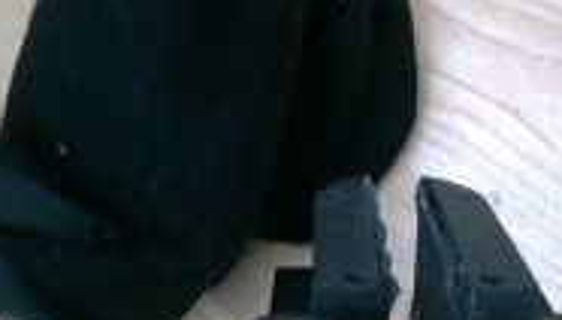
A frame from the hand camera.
depth at pixel (379, 173) (centimeters): 13.0
pixel (358, 264) distance from viewpoint (centimeters): 7.3
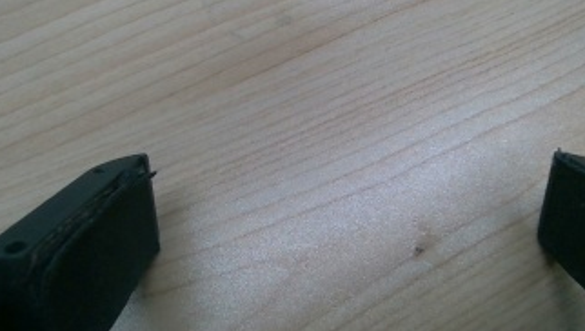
depth at pixel (366, 190) (centimeters): 10.3
pixel (485, 140) distance from viewpoint (centimeters): 10.7
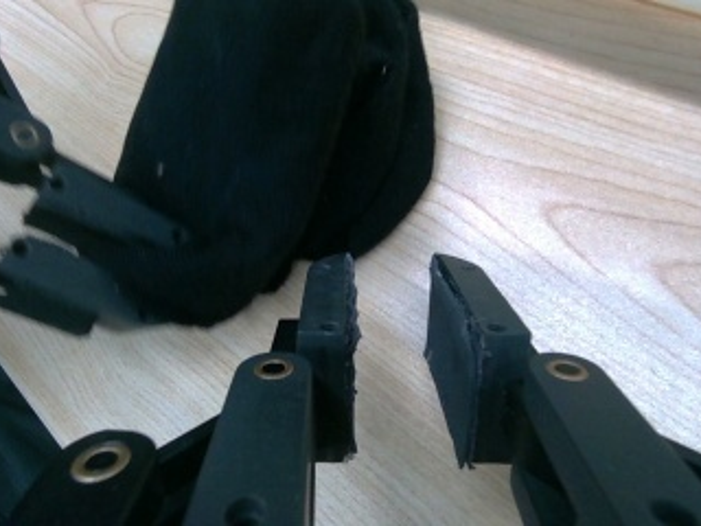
depth at pixel (688, 292) (centimeters): 10.6
pixel (572, 147) distance from viewpoint (centimeters): 12.5
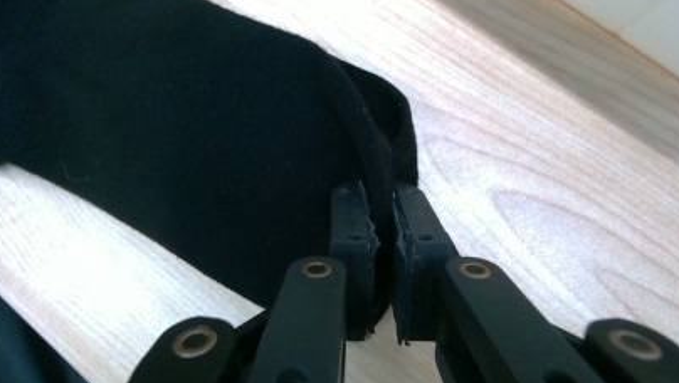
depth at pixel (459, 212) (centimeters): 12.0
pixel (615, 108) distance from viewpoint (centimeters): 11.8
